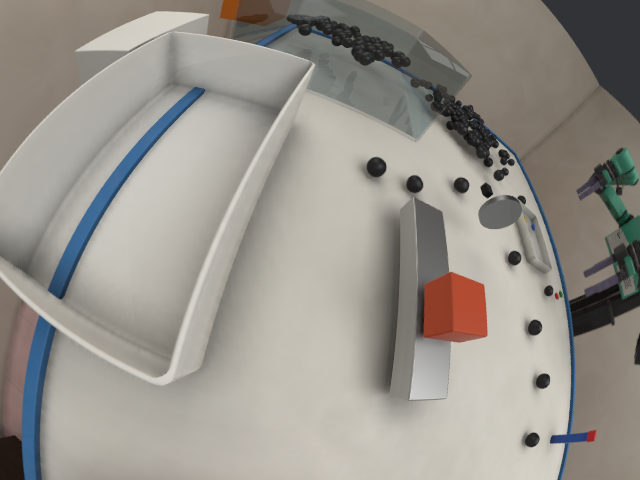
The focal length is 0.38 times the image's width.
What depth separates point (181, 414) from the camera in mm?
137

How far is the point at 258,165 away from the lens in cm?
15.6

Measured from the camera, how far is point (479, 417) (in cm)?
21.6

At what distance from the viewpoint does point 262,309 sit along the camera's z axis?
0.20 metres

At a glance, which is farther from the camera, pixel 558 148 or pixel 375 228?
pixel 558 148

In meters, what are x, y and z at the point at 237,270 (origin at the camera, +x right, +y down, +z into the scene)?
(-0.075, 0.028, 0.210)

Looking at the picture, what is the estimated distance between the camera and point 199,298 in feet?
0.33

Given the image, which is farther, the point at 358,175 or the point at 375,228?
the point at 358,175

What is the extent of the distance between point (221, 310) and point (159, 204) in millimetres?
122

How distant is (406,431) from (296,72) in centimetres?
43.8

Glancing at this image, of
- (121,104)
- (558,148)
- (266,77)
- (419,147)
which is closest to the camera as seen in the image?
(121,104)

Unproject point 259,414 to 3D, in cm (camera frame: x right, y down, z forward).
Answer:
(-5.0, 14.3, 16.0)

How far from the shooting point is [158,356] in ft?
0.45

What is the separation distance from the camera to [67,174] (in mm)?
150

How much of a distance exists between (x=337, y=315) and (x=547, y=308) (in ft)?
1.87

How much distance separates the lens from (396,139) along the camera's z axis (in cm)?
40.8

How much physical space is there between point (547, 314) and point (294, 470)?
614 millimetres

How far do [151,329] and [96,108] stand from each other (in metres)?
0.24

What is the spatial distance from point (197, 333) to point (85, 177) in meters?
0.24

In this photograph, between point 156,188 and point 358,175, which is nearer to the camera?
point 156,188

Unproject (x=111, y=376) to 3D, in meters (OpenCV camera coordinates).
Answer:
(-0.173, 0.113, 0.126)

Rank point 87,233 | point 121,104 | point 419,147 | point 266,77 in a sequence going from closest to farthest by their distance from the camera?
point 87,233
point 121,104
point 266,77
point 419,147

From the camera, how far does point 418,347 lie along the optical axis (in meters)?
0.19
